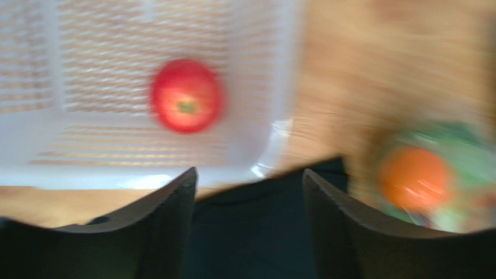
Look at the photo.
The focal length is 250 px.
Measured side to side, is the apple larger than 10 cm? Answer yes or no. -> No.
